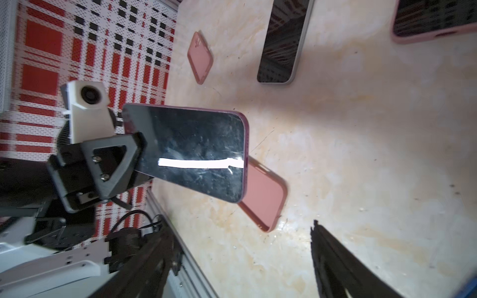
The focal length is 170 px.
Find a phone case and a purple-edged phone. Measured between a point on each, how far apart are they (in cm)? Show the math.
Phone case: at (262, 203), depth ≈ 26.0 cm
Purple-edged phone: at (194, 153), depth ≈ 14.1 cm
Offset in the image plane ≈ 10.6 cm
Depth offset = 26.0 - 14.1 = 11.9 cm
Total distance = √(offset in the image plane² + depth offset²) = √(10.6² + 11.9²) = 15.9 cm
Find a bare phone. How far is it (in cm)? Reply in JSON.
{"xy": [290, 13], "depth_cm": 24.0}
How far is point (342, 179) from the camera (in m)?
0.182
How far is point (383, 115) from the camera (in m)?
0.161
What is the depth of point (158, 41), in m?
0.681
